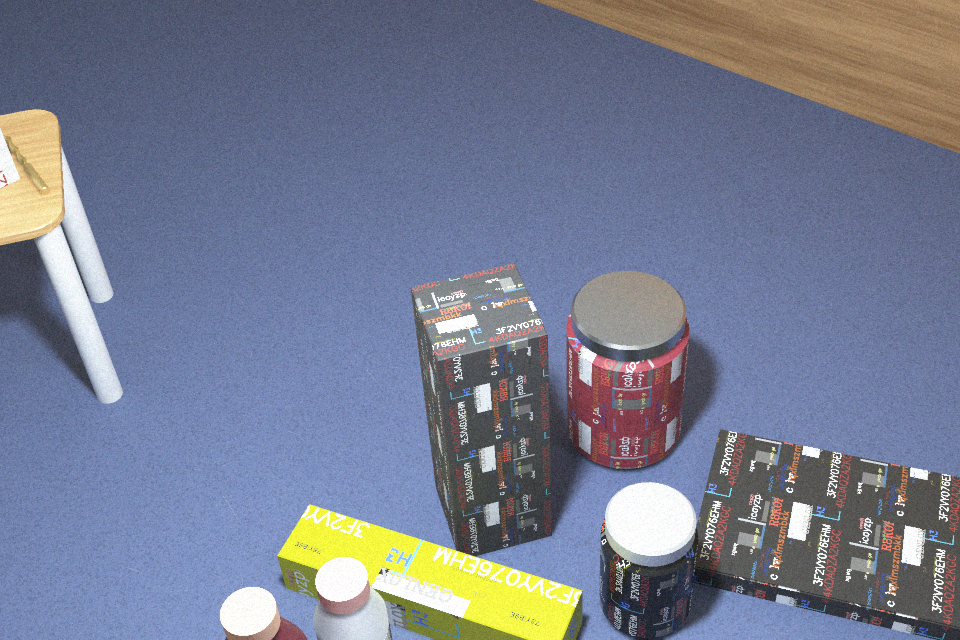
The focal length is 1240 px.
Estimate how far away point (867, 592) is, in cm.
80.5
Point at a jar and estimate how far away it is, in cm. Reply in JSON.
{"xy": [647, 559], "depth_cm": 74.7}
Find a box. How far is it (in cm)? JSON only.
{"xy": [486, 407], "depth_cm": 76.0}
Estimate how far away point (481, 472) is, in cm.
80.1
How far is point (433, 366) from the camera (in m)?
0.75
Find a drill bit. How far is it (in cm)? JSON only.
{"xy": [27, 167], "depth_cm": 89.4}
